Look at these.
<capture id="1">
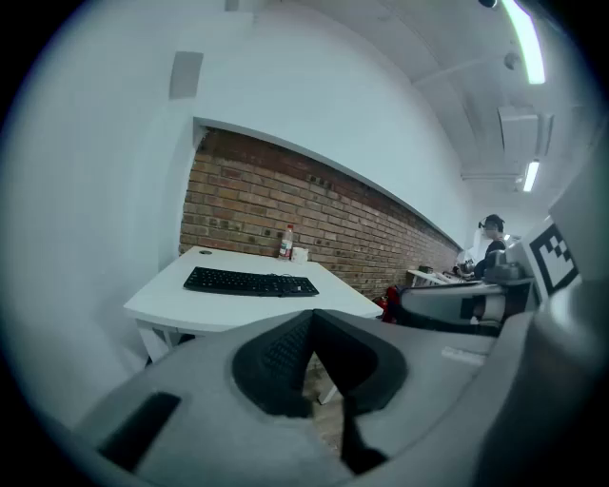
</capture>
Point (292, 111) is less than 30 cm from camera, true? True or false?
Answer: false
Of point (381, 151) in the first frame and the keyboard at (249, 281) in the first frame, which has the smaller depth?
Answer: keyboard at (249, 281) in the first frame
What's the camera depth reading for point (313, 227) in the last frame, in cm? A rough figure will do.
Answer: 96
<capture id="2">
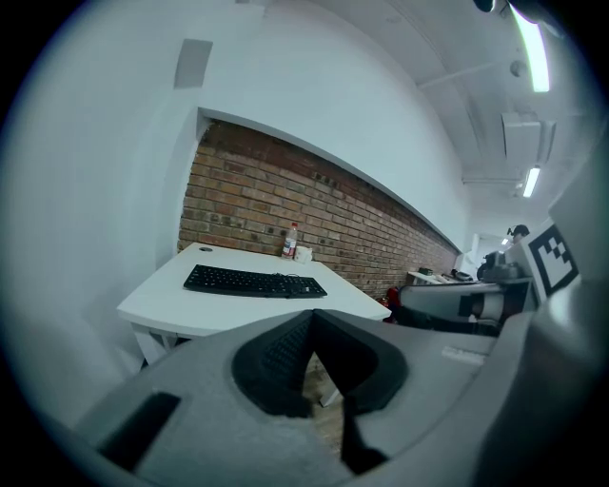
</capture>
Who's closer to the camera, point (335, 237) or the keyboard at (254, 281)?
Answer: keyboard at (254, 281)
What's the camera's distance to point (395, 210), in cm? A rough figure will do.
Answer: 125
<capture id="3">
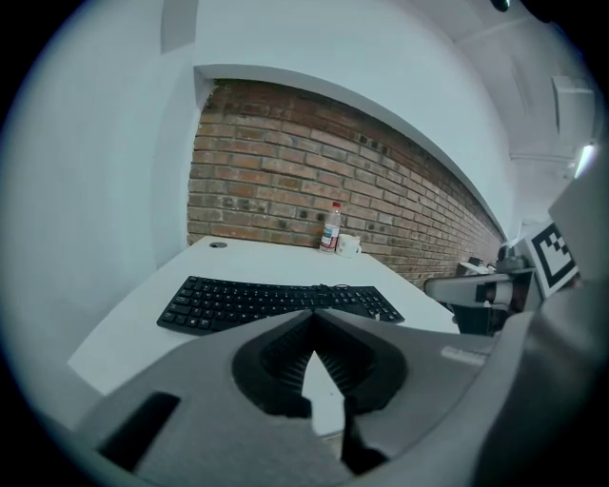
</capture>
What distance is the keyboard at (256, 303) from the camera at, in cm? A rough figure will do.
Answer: 23
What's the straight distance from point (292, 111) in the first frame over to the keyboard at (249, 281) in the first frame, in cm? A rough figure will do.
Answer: 86
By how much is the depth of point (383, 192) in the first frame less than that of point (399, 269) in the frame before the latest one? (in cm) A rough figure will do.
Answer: 42
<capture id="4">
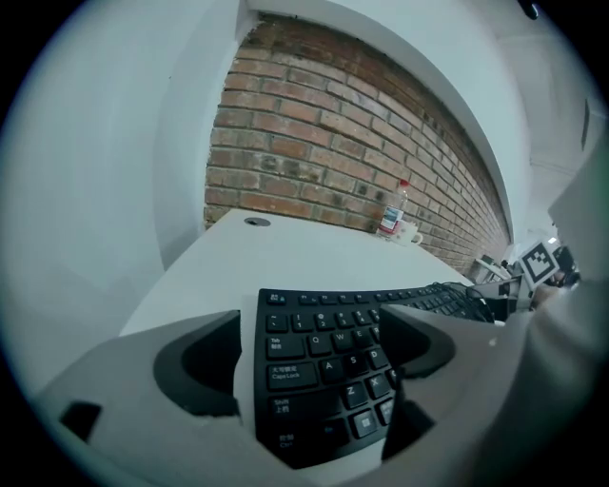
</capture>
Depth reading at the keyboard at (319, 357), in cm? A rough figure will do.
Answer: 8
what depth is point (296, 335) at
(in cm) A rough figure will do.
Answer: 9
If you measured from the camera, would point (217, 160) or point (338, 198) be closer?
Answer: point (217, 160)
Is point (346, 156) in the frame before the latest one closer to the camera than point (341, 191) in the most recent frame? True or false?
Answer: false
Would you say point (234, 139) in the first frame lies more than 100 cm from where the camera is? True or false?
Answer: false
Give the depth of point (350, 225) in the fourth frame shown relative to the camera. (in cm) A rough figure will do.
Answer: 51
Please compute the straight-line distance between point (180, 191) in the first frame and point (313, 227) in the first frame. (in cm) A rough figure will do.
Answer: 80
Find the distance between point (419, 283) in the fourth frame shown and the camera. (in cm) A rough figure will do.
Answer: 26
